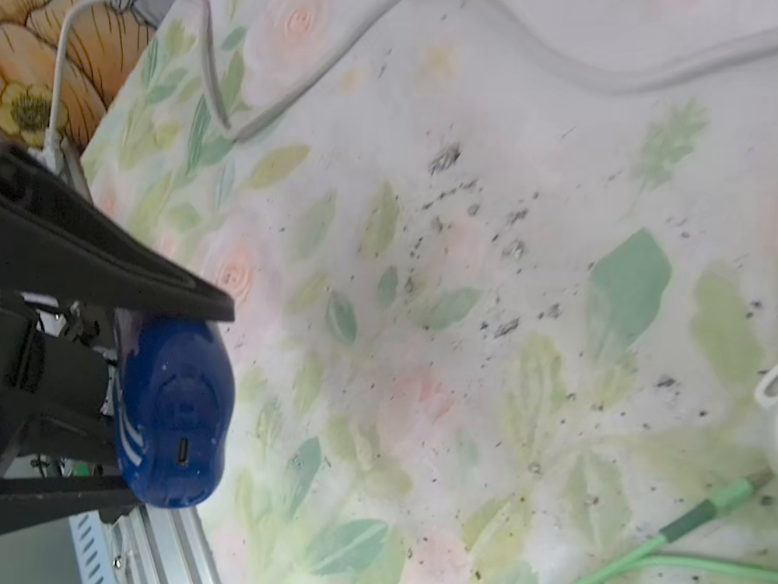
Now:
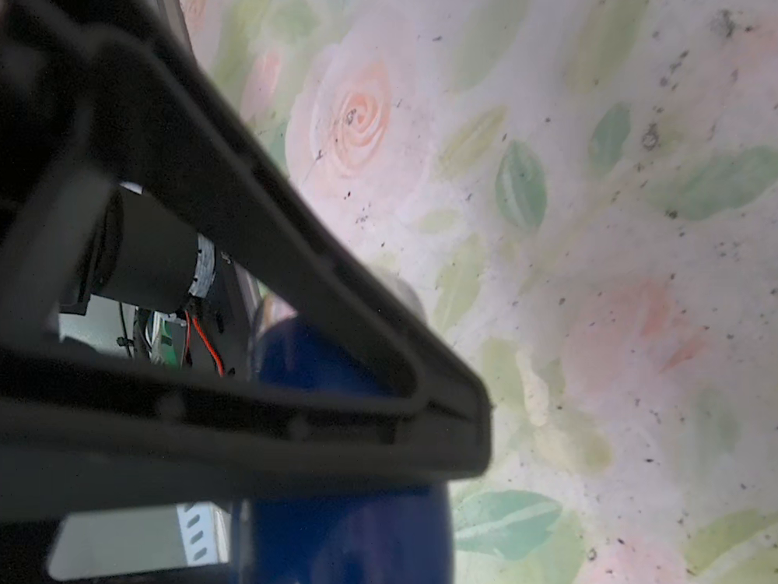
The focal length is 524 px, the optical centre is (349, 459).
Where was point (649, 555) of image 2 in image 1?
[443, 544]
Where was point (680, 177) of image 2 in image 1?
[428, 306]
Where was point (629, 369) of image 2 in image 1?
[416, 423]
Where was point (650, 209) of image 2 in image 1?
[415, 325]
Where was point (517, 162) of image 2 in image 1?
[337, 303]
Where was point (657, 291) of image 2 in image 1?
[425, 373]
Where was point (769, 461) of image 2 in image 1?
[496, 466]
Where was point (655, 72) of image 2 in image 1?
[407, 249]
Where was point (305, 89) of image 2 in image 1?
[193, 260]
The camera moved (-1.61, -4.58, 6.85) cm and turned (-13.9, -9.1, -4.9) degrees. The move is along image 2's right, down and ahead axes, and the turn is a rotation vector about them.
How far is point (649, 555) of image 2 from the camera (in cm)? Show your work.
Same point in image 1: (443, 544)
Lens distortion: small
With the camera's turn undone = (443, 544) rotated by (13.9, 9.1, 4.9) degrees = (528, 428)
Disparity in y = 428 - 555 = -127 px
Pixels from centre = 428 - 459 = -31 px
Depth = (focal length * move down - pixels from centre * move ahead) / disparity = (524 * (-4.58) - (-31) * 6.85) / (-127) = (-2399.92 - (-212.35)) / (-127) = -2187.57 / (-127) = 17.2 cm
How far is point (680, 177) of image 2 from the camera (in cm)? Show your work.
Same point in image 1: (428, 306)
Lens distortion: small, but non-square pixels can throw off triangulation
Estimated depth ~ 16.8 cm
